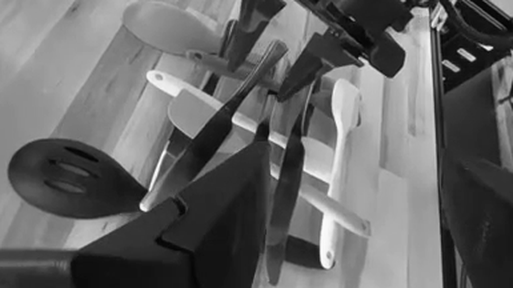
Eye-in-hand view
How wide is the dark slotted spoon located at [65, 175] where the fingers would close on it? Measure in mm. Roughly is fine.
51 mm
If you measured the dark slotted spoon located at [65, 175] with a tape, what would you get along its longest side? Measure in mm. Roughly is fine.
92 mm
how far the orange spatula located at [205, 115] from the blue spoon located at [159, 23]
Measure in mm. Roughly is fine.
116 mm
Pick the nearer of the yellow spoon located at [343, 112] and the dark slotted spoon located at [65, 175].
the dark slotted spoon
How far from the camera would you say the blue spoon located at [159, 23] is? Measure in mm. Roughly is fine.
416 mm
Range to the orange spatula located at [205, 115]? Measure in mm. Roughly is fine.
366 mm
